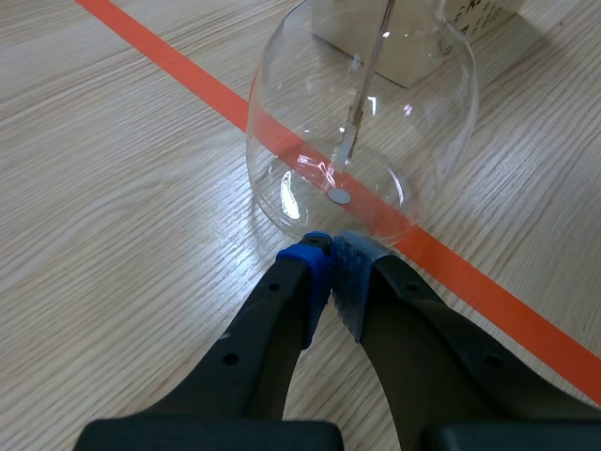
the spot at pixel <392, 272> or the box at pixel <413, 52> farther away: the box at pixel <413, 52>
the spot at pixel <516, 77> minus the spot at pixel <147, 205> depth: 9.0 cm
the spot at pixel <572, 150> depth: 23.8 cm
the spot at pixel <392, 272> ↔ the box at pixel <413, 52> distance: 19.8 cm
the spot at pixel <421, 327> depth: 8.0 cm
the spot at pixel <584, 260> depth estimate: 19.2 cm
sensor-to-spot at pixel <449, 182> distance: 21.3 cm
